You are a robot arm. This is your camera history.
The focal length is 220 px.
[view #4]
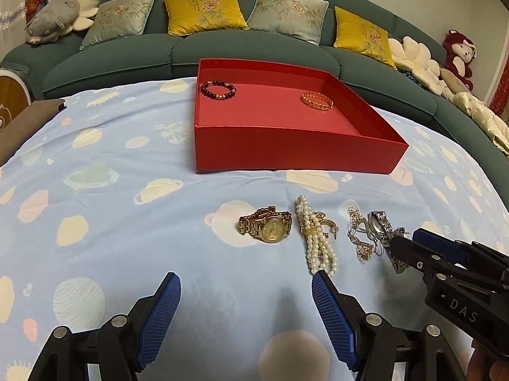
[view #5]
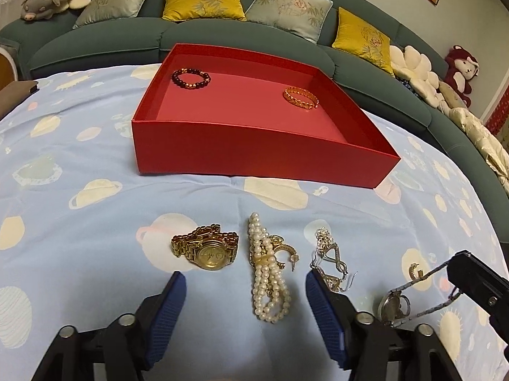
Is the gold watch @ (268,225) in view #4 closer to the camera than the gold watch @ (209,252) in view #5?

no

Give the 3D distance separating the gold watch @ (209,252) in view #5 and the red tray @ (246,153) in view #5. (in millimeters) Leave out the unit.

78

